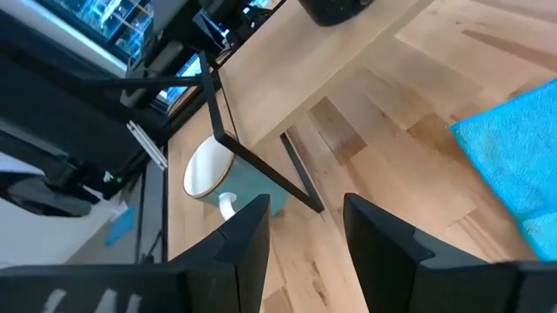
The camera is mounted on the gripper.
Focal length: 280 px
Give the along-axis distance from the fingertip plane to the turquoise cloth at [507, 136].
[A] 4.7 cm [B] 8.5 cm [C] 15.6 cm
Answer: [C] 15.6 cm
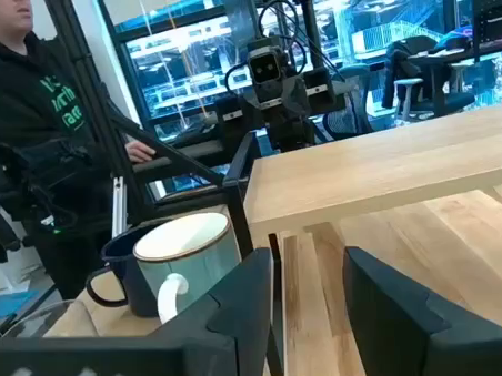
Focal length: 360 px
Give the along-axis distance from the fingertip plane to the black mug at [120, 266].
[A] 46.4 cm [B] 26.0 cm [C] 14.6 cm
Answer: [B] 26.0 cm
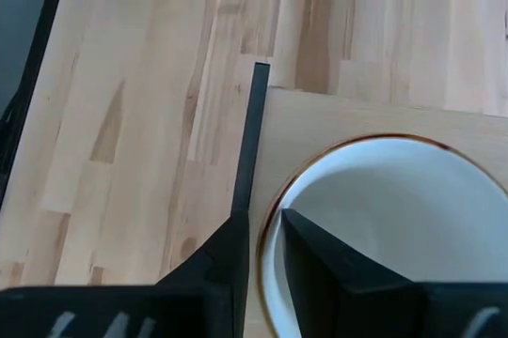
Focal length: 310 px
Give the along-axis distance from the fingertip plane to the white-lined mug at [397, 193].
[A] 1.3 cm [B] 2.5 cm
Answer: [B] 2.5 cm
